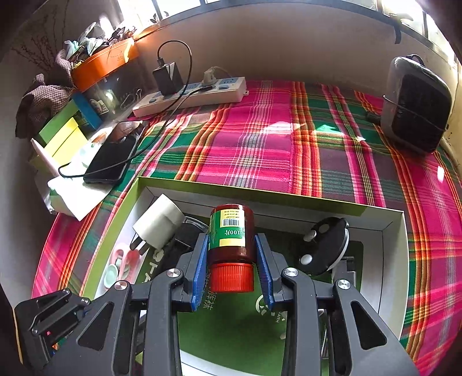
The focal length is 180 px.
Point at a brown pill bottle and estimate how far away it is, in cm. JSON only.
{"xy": [231, 256], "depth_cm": 9.9}
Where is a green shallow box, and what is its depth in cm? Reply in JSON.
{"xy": [231, 336], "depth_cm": 9.9}
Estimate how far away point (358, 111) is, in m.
0.224
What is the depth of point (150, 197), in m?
0.182
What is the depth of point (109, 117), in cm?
41.5
